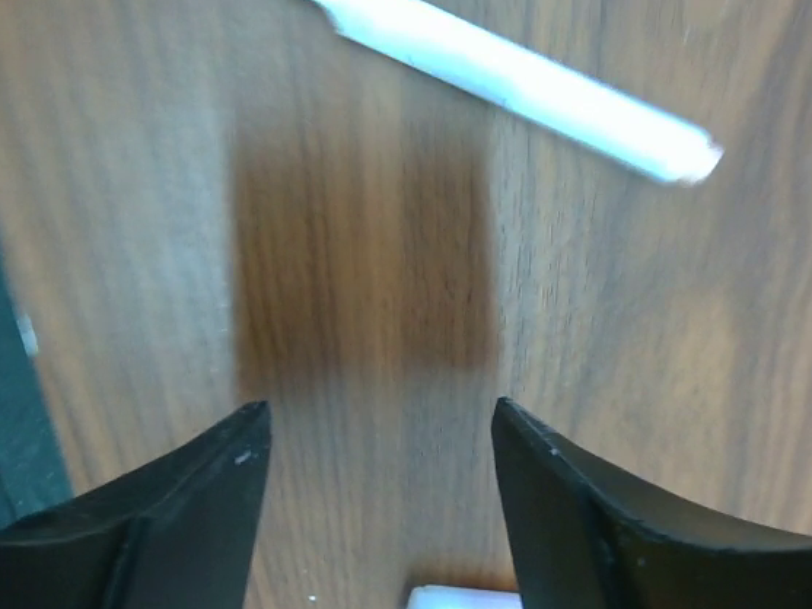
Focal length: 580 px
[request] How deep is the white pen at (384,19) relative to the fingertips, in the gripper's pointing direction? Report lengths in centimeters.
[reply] 5.2
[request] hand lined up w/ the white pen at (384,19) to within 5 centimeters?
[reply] No.
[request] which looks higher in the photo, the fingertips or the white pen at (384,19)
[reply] The white pen at (384,19).
